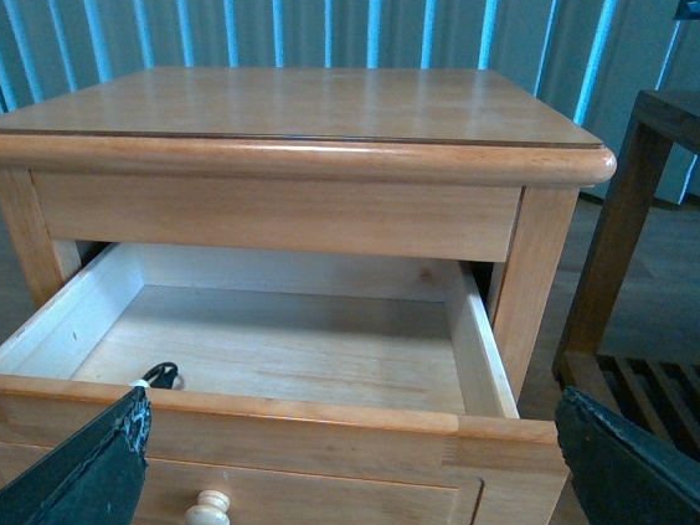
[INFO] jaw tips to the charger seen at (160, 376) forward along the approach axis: 0.229 m
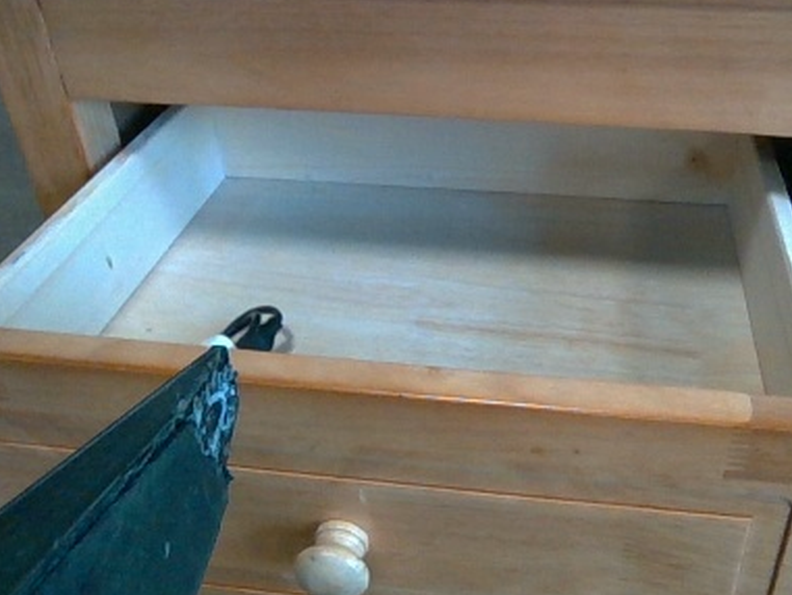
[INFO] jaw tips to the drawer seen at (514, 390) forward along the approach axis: 0.105 m
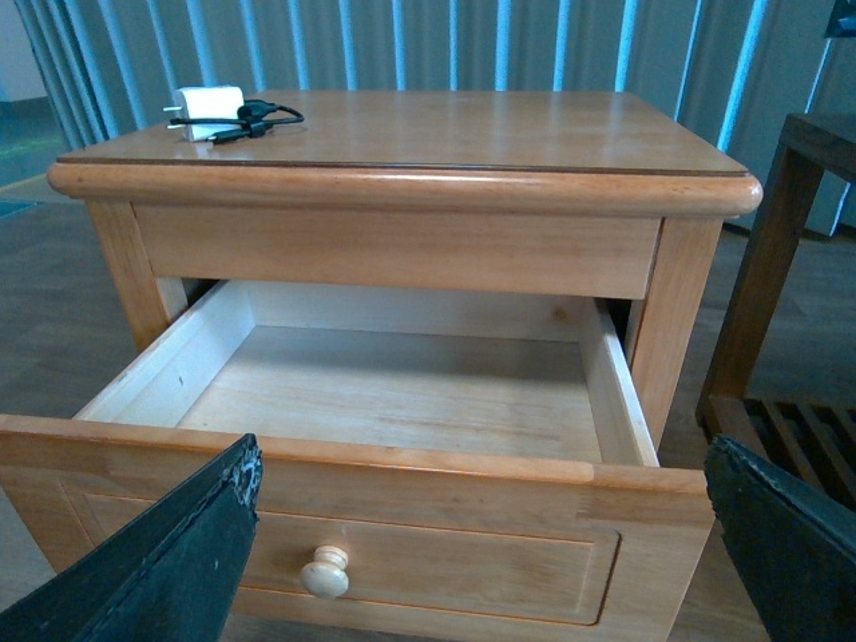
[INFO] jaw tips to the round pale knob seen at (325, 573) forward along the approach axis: 0.092 m
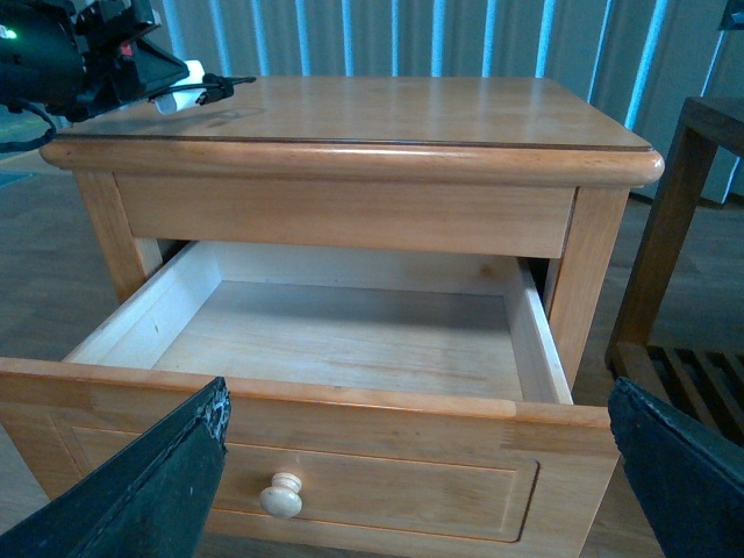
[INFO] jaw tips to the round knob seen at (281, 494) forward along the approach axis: 0.093 m
